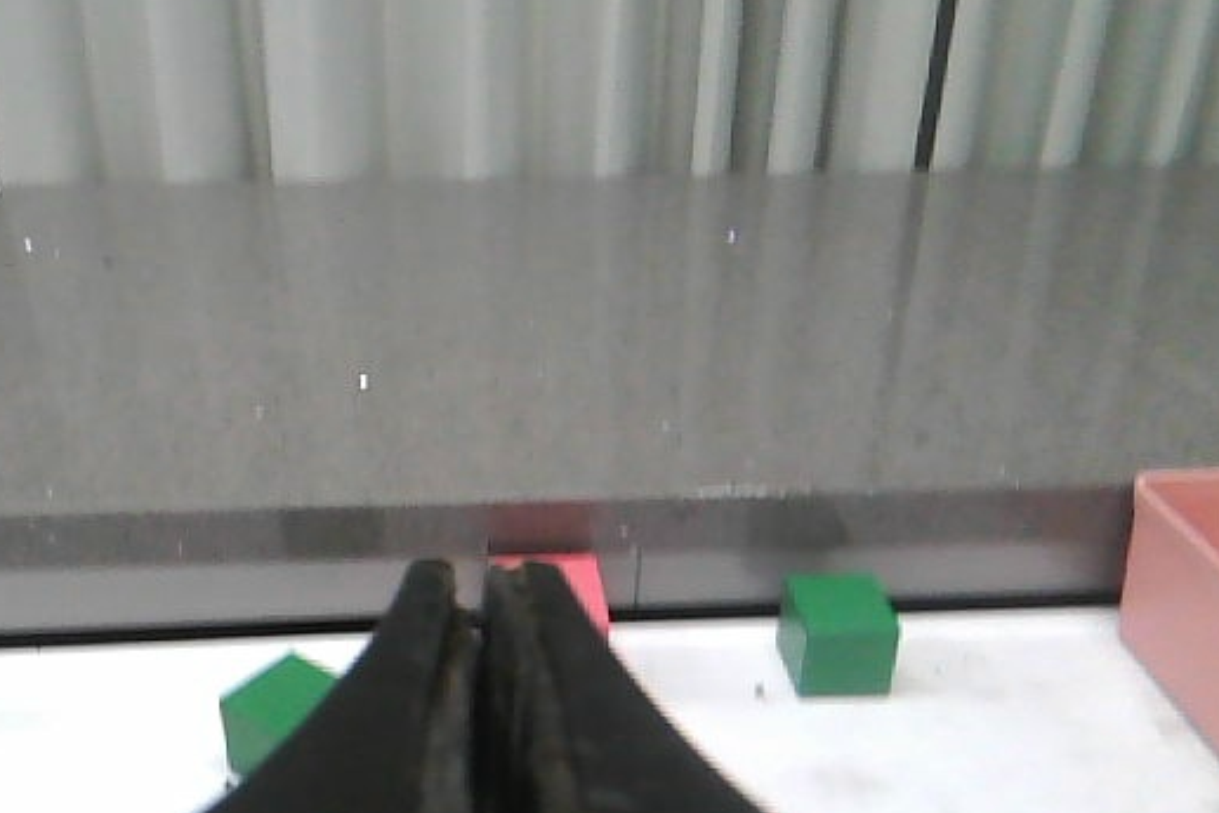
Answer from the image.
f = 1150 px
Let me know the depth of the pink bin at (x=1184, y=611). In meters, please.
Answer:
0.595 metres
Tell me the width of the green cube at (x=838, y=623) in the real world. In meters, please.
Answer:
0.066 metres
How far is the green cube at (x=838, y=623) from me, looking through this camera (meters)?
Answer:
0.604 metres
